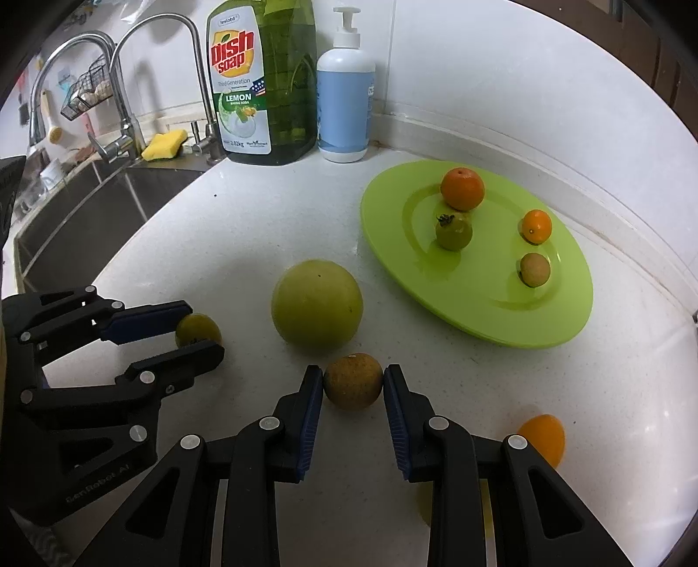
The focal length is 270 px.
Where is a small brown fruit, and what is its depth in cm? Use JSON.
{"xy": [353, 379], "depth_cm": 11.4}
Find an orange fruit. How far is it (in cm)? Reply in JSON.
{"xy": [542, 438], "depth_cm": 9.7}
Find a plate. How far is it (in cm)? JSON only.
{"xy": [546, 322], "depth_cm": 15.1}
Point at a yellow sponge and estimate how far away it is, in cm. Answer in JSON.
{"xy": [165, 145], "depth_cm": 33.1}
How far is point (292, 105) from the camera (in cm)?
22.3
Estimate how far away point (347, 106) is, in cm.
21.9
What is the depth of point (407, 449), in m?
0.07
